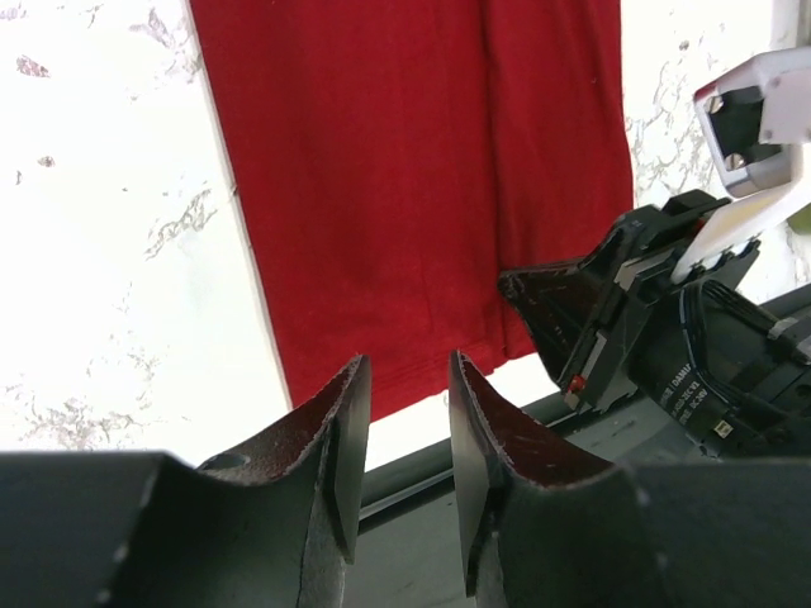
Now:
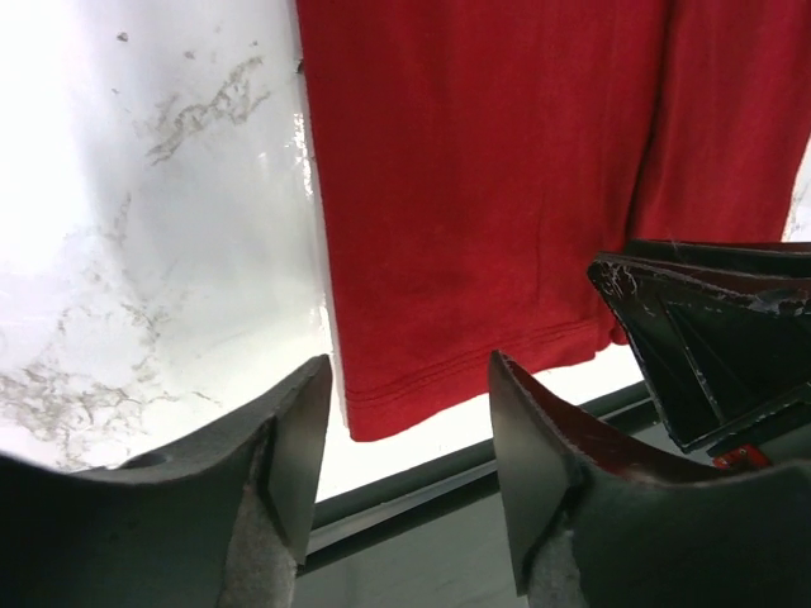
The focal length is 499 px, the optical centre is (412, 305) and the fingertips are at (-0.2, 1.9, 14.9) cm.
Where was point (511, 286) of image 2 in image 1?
[410, 322]
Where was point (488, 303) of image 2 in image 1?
[394, 336]
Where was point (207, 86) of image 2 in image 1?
[177, 210]
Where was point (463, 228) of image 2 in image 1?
[364, 282]
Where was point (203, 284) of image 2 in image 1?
[182, 337]
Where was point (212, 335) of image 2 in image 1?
[190, 372]
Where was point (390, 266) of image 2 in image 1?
[314, 313]
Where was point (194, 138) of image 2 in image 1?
[171, 242]
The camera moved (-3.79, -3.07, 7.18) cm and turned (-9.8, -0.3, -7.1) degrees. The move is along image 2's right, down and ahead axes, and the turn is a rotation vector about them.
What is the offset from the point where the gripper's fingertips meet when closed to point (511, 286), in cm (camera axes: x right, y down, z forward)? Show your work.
Same point in image 1: (410, 322)
Lens distortion: small
Corrected for the turn = (410, 322) rotated by (9.8, 0.3, 7.1) degrees = (416, 236)
Disparity in x = 416 - 511 = -95 px
Pixels from centre = 416 - 412 = 4 px
Depth = (focal length · move right - pixels from centre · move ahead) / disparity = (499 · (-3.79) - 4 · 7.18) / (-95) = (-1891.21 - 28.72) / (-95) = -1919.93 / (-95) = 20.2 cm
Right of the camera = (x - centre x) · depth / focal length = (511 - 412) · 20.2 / 499 = 4.0 cm
Down from the camera = (y - centre y) · depth / focal length = (286 - 305) · 20.2 / 499 = -0.8 cm
From the fingertips = (right, down, depth) - fingertips = (4.0, -0.8, 20.2) - (-0.2, 1.9, 14.9) = (4.2, -2.7, 5.3) cm
If I closed now, would that point be between the fingertips? no
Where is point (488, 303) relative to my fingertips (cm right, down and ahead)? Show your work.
Same point in image 1: (394, 336)
Lens distortion: small
Corrected for the turn = (394, 336) rotated by (9.8, 0.3, 7.1) degrees = (398, 248)
Disparity in x = 398 - 488 = -90 px
Pixels from centre = 398 - 412 = -14 px
Depth = (focal length · move right - pixels from centre · move ahead) / disparity = (499 · (-3.79) - (-14) · 7.18) / (-90) = (-1891.21 - (-100.52)) / (-90) = -1790.69 / (-90) = 19.9 cm
Right of the camera = (x - centre x) · depth / focal length = (488 - 412) · 19.9 / 499 = 3.0 cm
Down from the camera = (y - centre y) · depth / focal length = (303 - 305) · 19.9 / 499 = -0.1 cm
From the fingertips = (right, down, depth) - fingertips = (3.0, -0.1, 19.9) - (-0.2, 1.9, 14.9) = (3.2, -2.0, 5.0) cm
If I closed now, would that point be between the fingertips? no
